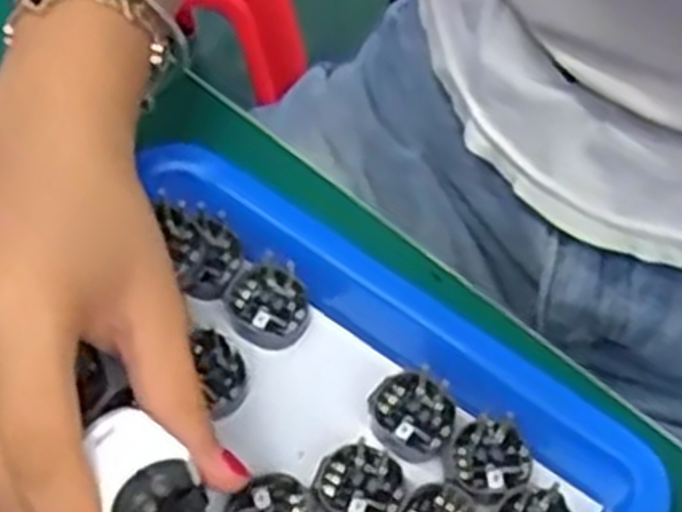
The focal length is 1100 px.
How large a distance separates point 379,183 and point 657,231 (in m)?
0.159

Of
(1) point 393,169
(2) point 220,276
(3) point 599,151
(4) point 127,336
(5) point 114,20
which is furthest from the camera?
(1) point 393,169

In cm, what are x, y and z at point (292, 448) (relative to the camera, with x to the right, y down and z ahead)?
(-1.6, 6.4, 36.6)

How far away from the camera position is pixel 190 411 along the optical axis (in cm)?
30.6

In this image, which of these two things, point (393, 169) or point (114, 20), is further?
point (393, 169)

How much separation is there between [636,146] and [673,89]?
0.041 m

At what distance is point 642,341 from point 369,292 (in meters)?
0.139

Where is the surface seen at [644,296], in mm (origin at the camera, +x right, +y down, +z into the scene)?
(130, 17, 464)

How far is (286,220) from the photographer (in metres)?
0.401

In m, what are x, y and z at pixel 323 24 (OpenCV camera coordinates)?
(-0.021, -0.298, 1.445)

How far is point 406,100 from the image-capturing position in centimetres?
55.0

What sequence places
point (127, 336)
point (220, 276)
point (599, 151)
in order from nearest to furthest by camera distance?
point (127, 336), point (220, 276), point (599, 151)

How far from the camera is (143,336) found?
30.6 cm

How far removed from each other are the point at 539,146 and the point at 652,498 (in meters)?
0.161

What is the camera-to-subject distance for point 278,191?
404 millimetres

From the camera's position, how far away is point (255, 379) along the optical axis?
37.6cm

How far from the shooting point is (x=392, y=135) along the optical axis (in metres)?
0.550

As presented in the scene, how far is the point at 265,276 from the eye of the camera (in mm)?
388

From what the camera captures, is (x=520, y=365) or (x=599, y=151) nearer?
(x=520, y=365)

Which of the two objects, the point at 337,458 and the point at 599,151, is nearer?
the point at 337,458

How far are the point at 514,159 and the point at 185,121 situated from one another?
134 mm

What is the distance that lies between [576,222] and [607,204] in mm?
14

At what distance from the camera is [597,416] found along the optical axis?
14.24 inches
